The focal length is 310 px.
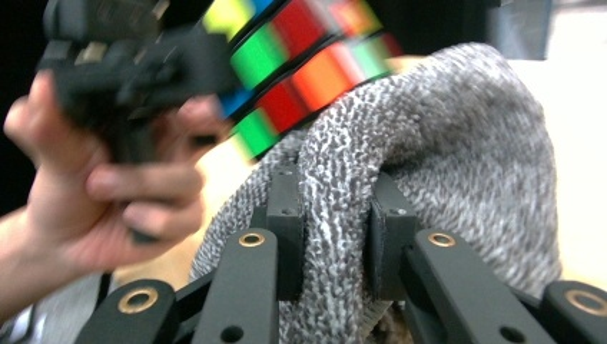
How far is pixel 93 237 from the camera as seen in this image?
0.644 feet

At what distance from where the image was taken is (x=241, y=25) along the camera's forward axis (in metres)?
0.103

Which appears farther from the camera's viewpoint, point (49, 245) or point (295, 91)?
point (49, 245)

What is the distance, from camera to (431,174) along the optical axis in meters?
0.113

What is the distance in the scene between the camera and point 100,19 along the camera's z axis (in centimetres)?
15.9

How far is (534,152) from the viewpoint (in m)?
0.107

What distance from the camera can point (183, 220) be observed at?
186 mm

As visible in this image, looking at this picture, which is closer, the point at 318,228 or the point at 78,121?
the point at 318,228

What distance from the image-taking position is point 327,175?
8.3cm

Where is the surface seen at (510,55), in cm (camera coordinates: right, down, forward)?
(109.5, -61.9, 161.9)

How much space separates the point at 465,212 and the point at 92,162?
0.601ft

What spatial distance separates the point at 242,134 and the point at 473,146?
0.275ft

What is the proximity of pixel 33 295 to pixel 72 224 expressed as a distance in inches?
3.29

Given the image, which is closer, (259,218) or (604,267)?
(259,218)

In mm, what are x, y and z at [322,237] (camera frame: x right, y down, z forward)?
(5, 16, 78)

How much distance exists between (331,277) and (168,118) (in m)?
0.163

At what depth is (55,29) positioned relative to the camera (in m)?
0.163

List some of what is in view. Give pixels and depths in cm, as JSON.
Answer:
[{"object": "cloth", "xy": [430, 165], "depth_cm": 11.4}, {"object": "cube", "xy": [301, 68], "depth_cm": 10.0}]
